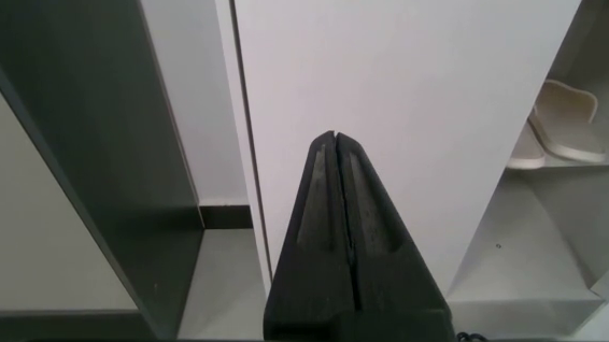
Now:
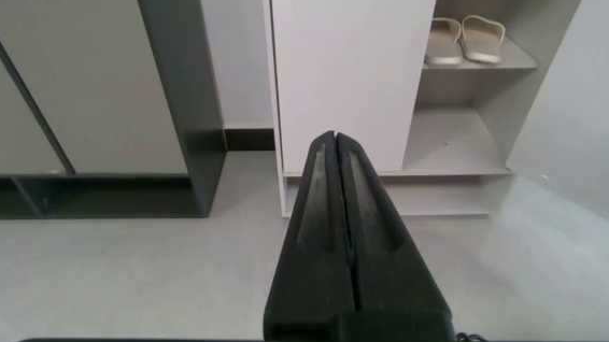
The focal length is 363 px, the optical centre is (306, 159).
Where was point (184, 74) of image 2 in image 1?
[123, 176]
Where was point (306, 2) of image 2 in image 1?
[304, 101]
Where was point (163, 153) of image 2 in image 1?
[95, 289]
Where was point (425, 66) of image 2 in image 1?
hidden
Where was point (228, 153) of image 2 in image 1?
[207, 232]
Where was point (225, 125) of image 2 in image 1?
[200, 200]
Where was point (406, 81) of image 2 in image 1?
[464, 203]
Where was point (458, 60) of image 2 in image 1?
[541, 161]
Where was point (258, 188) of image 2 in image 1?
[243, 297]
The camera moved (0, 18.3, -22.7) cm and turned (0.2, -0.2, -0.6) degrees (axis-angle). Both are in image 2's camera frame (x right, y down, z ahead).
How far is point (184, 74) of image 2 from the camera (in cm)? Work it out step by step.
Match in image 1: (123, 176)
Lens distortion: small
Without the rotation = (123, 176) rotated by (-0.2, 0.2, 0.6) degrees = (124, 175)
Parallax in y = 175 − 74 = 101 px
Pixels from centre = 175 − 159 = 16 px
Depth = (focal length × move down − pixels from centre × move ahead) / parallax = (363 × 18.3 − 16 × (-22.7)) / 101 = (6642.9 − (-363.2)) / 101 = 7006.1 / 101 = 69.4 cm
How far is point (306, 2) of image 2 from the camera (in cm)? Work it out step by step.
Match in image 1: (304, 101)
Lens distortion: small
Without the rotation = (304, 101) rotated by (-0.2, 0.2, 0.6) degrees = (306, 102)
Parallax in y = 102 − 2 = 100 px
Pixels from centre = 102 − 159 = -57 px
Depth = (focal length × move down − pixels from centre × move ahead) / parallax = (363 × 18.3 − (-57) × (-22.7)) / 100 = (6642.9 − 1293.9) / 100 = 5349 / 100 = 53.5 cm
